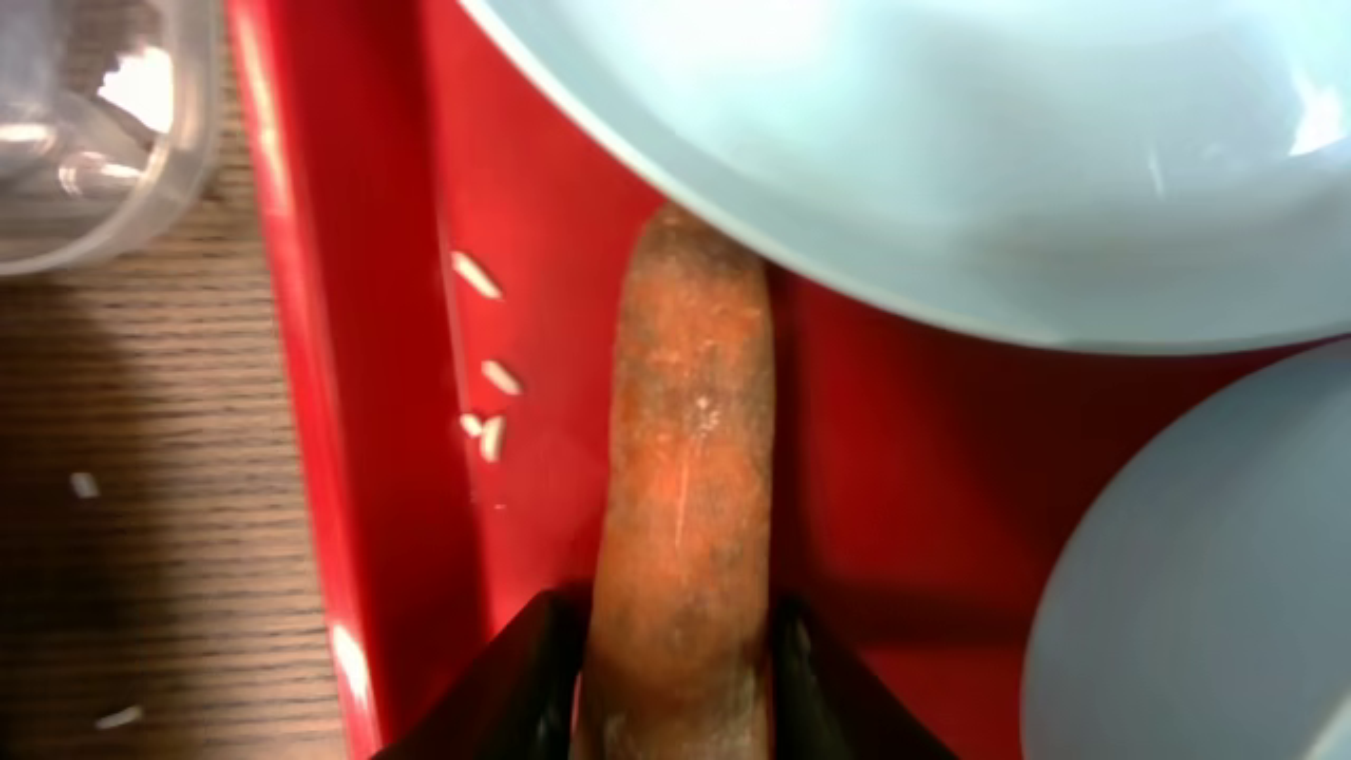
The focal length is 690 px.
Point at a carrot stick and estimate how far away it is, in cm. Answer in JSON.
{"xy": [693, 442], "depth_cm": 7.6}
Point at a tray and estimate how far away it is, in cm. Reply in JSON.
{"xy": [887, 465], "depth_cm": 9.7}
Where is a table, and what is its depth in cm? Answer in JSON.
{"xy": [146, 526], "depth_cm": 9.5}
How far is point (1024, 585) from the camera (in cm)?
10.3
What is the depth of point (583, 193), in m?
0.087
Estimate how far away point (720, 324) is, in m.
0.078
